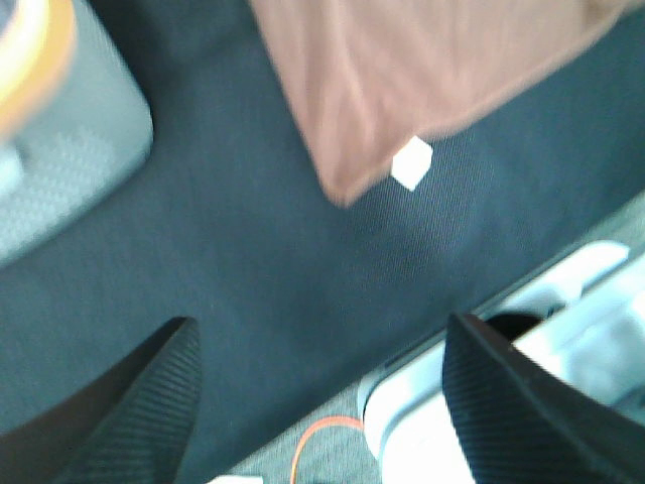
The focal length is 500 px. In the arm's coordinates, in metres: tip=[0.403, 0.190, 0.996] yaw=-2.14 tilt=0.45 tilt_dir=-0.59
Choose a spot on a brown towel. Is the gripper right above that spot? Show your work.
Brown towel: at (377, 73)
Where the gripper would land: (308, 292)
Error right in the image ~ 0.052 m
Error up in the image ~ 0.175 m
Image right, in the arm's axes = (cos(yaw), sin(yaw)) = (cos(-2.14), sin(-2.14)) = (-0.539, -0.842)
Image up, in the arm's axes = (-sin(yaw), cos(yaw)) = (0.842, -0.539)
Move = error right * image right + error up * image up = 0.052 * (-0.539, -0.842) + 0.175 * (0.842, -0.539) = (0.119, -0.138) m
Goal = tip + move = (0.403, 0.190) + (0.119, -0.138) = (0.522, 0.052) m
Distance to move = sqrt(0.119**2 + (-0.138)**2) = 0.182 m
Lined up (within 0.02 m)? 0.182 >= 0.02, so no
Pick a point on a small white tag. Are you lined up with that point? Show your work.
Small white tag: at (413, 160)
Where the gripper would land: (308, 292)
Error right in the image ~ 0.081 m
Error up in the image ~ 0.104 m
Image right, in the arm's axes = (cos(yaw), sin(yaw)) = (cos(-2.14), sin(-2.14)) = (-0.539, -0.842)
Image up, in the arm's axes = (-sin(yaw), cos(yaw)) = (0.842, -0.539)
Move = error right * image right + error up * image up = 0.081 * (-0.539, -0.842) + 0.104 * (0.842, -0.539) = (0.044, -0.124) m
Goal = tip + move = (0.403, 0.190) + (0.044, -0.124) = (0.447, 0.066) m
Distance to move = sqrt(0.044**2 + (-0.124)**2) = 0.132 m
Lined up (within 0.02 m)? 0.132 >= 0.02, so no
